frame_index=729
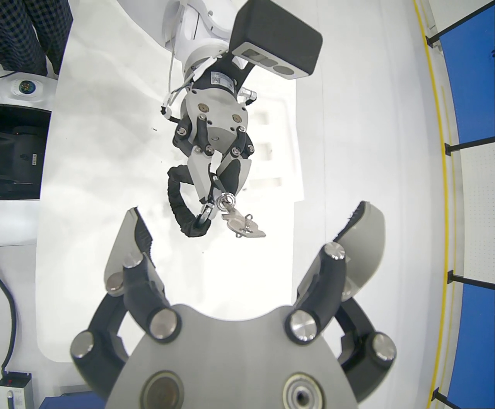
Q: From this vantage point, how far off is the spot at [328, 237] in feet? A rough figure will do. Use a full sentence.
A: From where the picture was taken, the spot at [328, 237] is about 4 ft away.
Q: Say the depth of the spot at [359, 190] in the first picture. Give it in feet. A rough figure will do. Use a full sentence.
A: By my estimate, the spot at [359, 190] in the first picture is 5 ft from the camera.
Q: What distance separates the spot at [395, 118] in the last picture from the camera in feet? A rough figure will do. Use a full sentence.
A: The depth of the spot at [395, 118] in the last picture is 5 ft.
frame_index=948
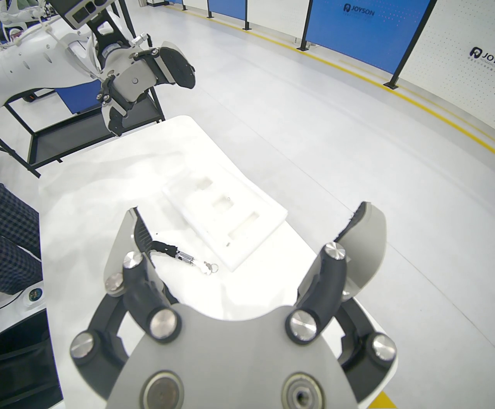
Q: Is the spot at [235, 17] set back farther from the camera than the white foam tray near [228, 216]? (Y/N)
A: Y
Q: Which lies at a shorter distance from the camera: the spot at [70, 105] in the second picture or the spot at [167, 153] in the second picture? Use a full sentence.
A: Looking at the spot at [70, 105] in the second picture and the spot at [167, 153] in the second picture, the camera sits closer to the spot at [167, 153] in the second picture.
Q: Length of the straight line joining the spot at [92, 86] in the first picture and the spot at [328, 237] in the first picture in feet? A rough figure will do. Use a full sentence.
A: From the spot at [92, 86] in the first picture to the spot at [328, 237] in the first picture it is 5 ft.
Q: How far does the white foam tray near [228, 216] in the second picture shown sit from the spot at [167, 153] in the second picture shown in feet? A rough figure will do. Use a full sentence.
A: The distance from the spot at [167, 153] in the second picture shown to the white foam tray near [228, 216] in the second picture shown is 1 ft.
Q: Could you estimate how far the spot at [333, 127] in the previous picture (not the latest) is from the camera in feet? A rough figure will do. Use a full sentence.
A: Along the camera's viewing axis, the spot at [333, 127] in the previous picture (not the latest) is 4 ft out.
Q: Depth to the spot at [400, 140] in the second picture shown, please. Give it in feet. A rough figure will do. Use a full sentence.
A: Looking through the camera, the spot at [400, 140] in the second picture shown is about 5 ft away.
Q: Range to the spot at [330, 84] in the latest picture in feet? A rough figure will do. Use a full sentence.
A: The spot at [330, 84] in the latest picture sits 7 ft from the camera.
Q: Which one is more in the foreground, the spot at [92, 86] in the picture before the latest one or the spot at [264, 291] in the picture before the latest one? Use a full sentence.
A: Out of the spot at [92, 86] in the picture before the latest one and the spot at [264, 291] in the picture before the latest one, closest to the camera is the spot at [92, 86] in the picture before the latest one.
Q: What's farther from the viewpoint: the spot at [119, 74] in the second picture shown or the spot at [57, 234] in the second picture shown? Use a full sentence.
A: From the camera's viewpoint, the farther of the spot at [119, 74] in the second picture shown and the spot at [57, 234] in the second picture shown is the spot at [57, 234] in the second picture shown.
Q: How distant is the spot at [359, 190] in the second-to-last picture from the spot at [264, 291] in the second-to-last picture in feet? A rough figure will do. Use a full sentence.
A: distance from the spot at [264, 291] in the second-to-last picture to the spot at [359, 190] in the second-to-last picture is roughly 4 ft
